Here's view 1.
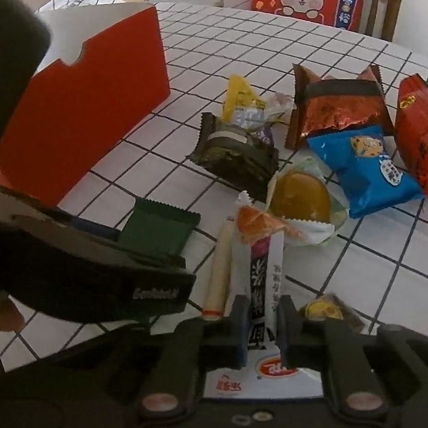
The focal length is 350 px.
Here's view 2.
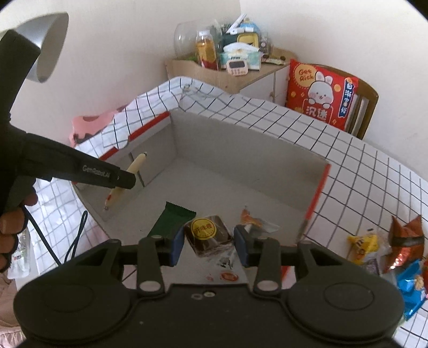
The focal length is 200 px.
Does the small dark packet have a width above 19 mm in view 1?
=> Yes.
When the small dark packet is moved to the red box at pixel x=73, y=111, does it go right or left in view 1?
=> Left.
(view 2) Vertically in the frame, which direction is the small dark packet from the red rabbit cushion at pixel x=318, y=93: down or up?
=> Down.
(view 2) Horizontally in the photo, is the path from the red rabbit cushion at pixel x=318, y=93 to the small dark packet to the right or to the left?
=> Left.
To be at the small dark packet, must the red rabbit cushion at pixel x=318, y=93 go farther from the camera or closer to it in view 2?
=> Closer.
